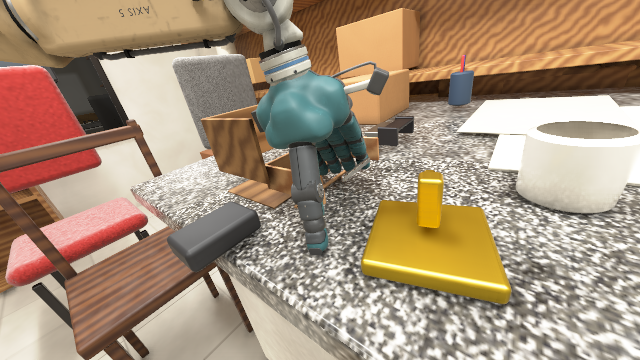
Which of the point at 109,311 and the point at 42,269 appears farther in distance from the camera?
the point at 42,269

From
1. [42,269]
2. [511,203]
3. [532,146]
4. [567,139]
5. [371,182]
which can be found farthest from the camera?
[42,269]

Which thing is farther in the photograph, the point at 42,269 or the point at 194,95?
the point at 194,95

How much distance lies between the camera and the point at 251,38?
193.5 cm

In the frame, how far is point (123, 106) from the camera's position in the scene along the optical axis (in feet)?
7.71

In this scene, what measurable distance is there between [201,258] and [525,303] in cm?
34.0

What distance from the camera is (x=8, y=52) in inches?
8.91

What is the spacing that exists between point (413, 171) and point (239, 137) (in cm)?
33.3

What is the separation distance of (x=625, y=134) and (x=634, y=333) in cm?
24.0

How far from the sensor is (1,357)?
3.818 feet

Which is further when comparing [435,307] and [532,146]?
[532,146]

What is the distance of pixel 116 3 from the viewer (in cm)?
21.4

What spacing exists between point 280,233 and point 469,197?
0.959ft

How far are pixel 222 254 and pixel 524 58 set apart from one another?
3.787 ft

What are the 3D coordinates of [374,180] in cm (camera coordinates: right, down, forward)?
(10.7, 0.1, 44.5)

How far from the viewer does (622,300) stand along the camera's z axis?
7.39 inches

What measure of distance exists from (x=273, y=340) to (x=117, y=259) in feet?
2.31

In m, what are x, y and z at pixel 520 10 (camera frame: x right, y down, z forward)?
(0.829, -0.701, 0.940)

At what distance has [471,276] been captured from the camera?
204 mm

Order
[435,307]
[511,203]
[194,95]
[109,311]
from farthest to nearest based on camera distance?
[194,95] → [109,311] → [511,203] → [435,307]

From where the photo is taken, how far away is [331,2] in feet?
4.59

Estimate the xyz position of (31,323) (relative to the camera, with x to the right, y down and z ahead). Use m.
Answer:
(-1.687, 0.839, 1.330)

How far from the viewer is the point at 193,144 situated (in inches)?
115.31
